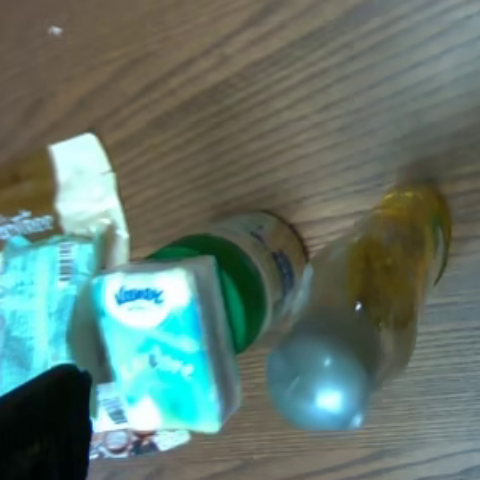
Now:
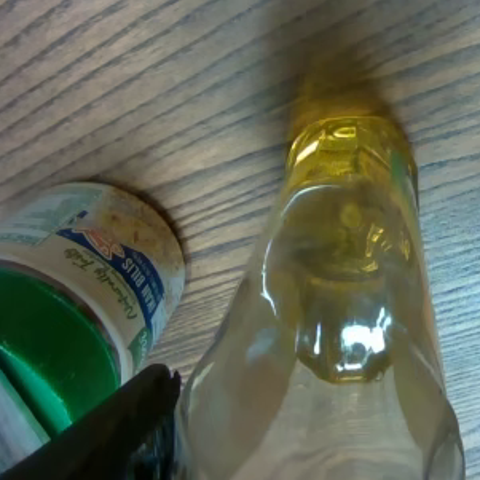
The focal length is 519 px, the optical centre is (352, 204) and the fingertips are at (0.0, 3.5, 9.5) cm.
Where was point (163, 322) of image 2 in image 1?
[289, 299]
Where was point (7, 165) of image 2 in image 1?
[217, 196]
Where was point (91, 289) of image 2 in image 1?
[263, 264]
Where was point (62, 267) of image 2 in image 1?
[251, 249]
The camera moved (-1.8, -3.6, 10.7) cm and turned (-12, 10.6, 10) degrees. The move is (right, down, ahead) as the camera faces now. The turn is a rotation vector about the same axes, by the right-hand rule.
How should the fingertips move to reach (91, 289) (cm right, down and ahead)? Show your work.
In image 1: (263, 264)
Lens distortion: small
Corrected for the turn = (263, 264) rotated by (12, -10.6, -10) degrees = (164, 179)
Parallax in y = 179 - 289 = -110 px
Pixels from centre = 179 - 204 = -25 px
Depth = (focal length * move down - pixels from centre * move ahead) / parallax = (519 * (-3.6) - (-25) * 10.7) / (-110) = (-1868.4 - (-267.5)) / (-110) = -1600.9 / (-110) = 14.6 cm
Right of the camera = (x - centre x) * depth / focal length = (91 - 352) * 14.6 / 519 = -7.3 cm
Down from the camera = (y - centre y) * depth / focal length = (289 - 204) * 14.6 / 519 = 2.4 cm
Offset = (right, down, depth) - fingertips = (-7.3, 2.4, 14.6) - (0.0, 3.5, 9.5) = (-7.3, -1.1, 5.1) cm
Between the fingers? no
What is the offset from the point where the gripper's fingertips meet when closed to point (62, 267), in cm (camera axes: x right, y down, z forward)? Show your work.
In image 1: (251, 249)
Lens distortion: small
Corrected for the turn = (251, 249) rotated by (12, -10.6, -10) degrees = (147, 166)
Parallax in y = 166 - 267 = -101 px
Pixels from centre = 166 - 204 = -38 px
Depth = (focal length * move down - pixels from centre * move ahead) / parallax = (519 * (-3.6) - (-38) * 10.7) / (-101) = (-1868.4 - (-406.6)) / (-101) = -1461.8 / (-101) = 14.5 cm
Right of the camera = (x - centre x) * depth / focal length = (62 - 352) * 14.5 / 519 = -8.1 cm
Down from the camera = (y - centre y) * depth / focal length = (267 - 204) * 14.5 / 519 = 1.8 cm
Offset = (right, down, depth) - fingertips = (-8.1, 1.8, 14.5) - (0.0, 3.5, 9.5) = (-8.1, -1.7, 5.0) cm
Between the fingers? no
